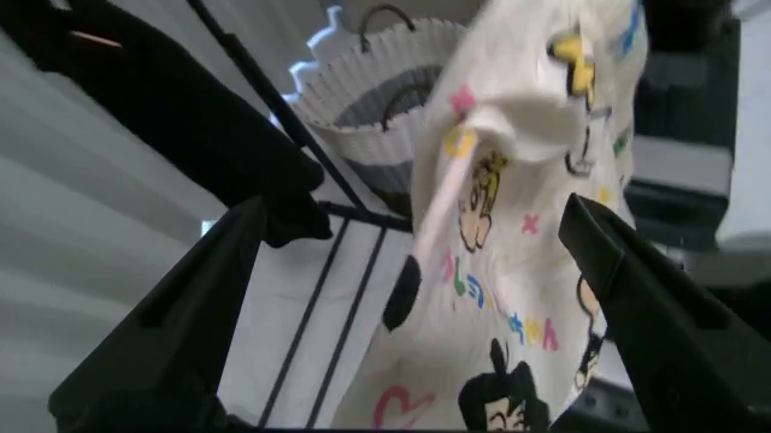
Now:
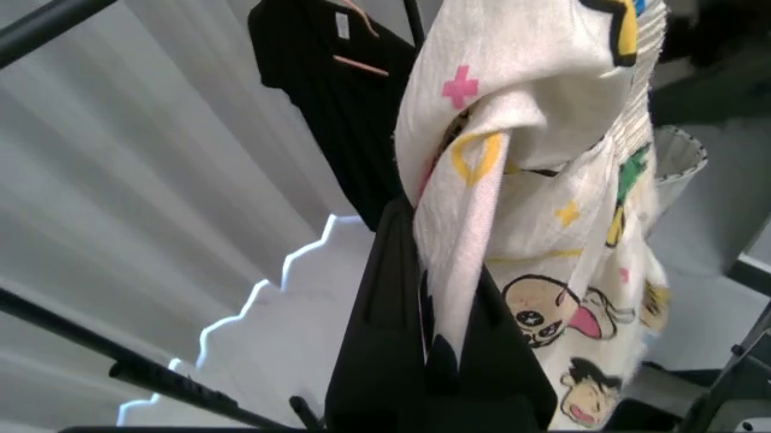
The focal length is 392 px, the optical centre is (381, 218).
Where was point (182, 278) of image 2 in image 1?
[40, 352]
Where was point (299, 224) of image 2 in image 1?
[166, 242]
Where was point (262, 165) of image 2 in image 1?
[89, 193]
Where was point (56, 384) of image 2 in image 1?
out of view
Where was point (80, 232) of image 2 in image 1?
out of view
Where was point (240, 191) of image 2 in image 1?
[74, 231]
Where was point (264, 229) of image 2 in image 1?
[125, 261]
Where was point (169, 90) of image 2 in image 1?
out of view
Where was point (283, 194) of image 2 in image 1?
[132, 216]
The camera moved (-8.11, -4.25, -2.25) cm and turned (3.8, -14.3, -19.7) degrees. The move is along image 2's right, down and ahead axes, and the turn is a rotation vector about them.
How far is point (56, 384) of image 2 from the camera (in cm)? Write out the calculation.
Match in image 1: out of view, so can't triangulate
Estimated depth ≈ 116.3 cm
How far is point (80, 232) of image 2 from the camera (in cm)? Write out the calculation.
Match in image 1: out of view, so can't triangulate
Estimated depth ≈ 103.4 cm
